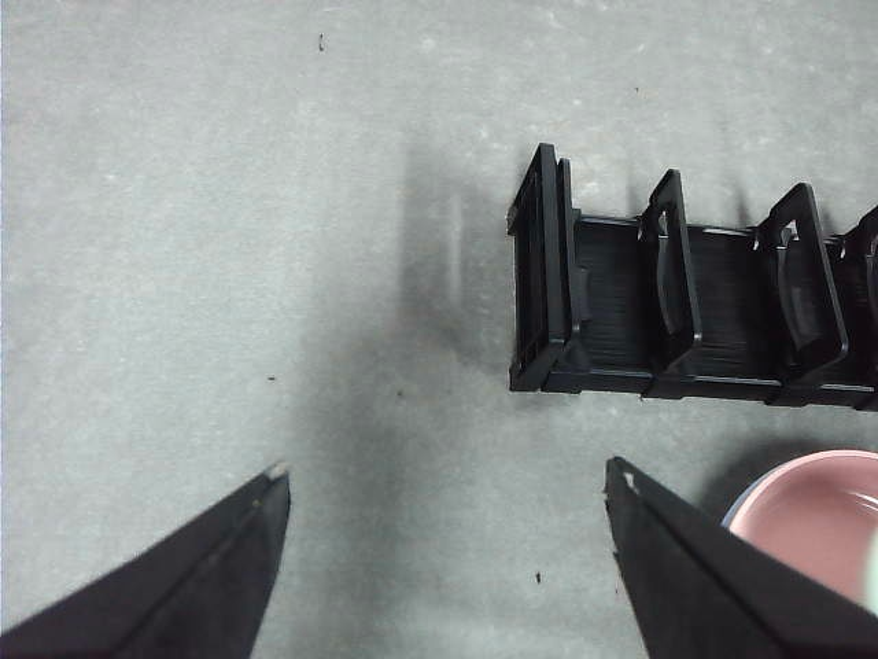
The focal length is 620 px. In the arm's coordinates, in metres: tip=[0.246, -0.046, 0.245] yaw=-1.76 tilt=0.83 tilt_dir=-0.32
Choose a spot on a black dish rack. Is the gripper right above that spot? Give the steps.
Black dish rack: pixel (653, 305)
Going straight down, the gripper lands at: (395, 582)
Gap right in the picture ≈ 0.155 m
Gap up in the picture ≈ 0.159 m
Picture right, in the arm's axes = (cos(yaw), sin(yaw)) = (cos(-1.76), sin(-1.76)) = (-0.188, -0.982)
Picture up, in the arm's axes = (-sin(yaw), cos(yaw)) = (0.982, -0.188)
Move = gap right * picture right + gap up * picture up = 0.155 * (-0.188, -0.982) + 0.159 * (0.982, -0.188) = (0.127, -0.182) m
New position = tip + move = (0.246, -0.046) + (0.127, -0.182) = (0.373, -0.228) m
Length of the move = sqrt(0.127^2 + (-0.182)^2) = 0.222 m
Lined up (within 0.02 m)? 0.222 >= 0.02, so no
